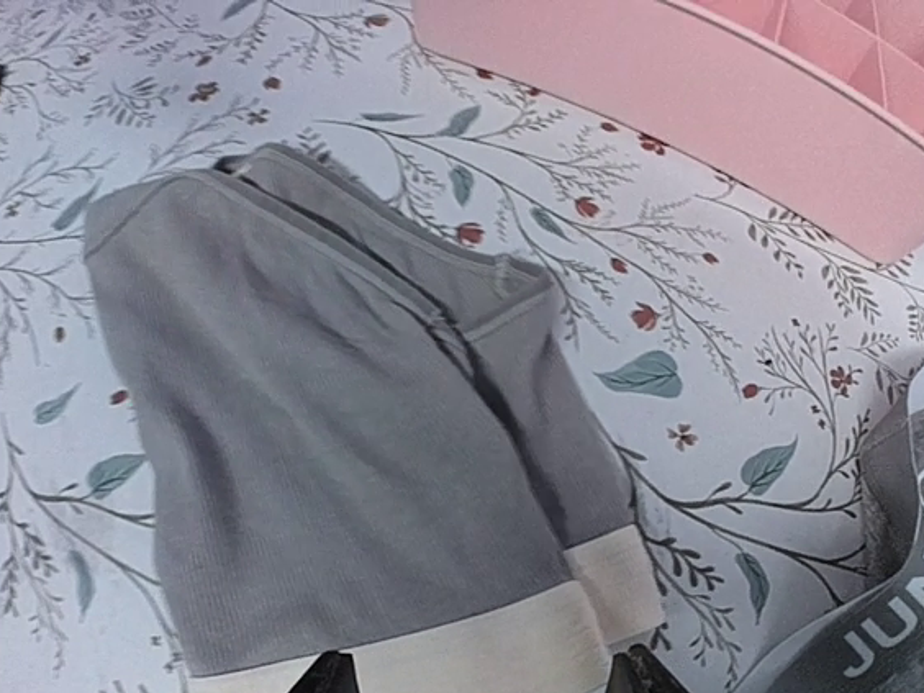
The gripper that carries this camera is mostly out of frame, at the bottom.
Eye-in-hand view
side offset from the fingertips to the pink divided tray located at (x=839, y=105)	0.14 meters right
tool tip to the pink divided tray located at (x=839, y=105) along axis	0.14 meters
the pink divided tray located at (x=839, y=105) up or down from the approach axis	up
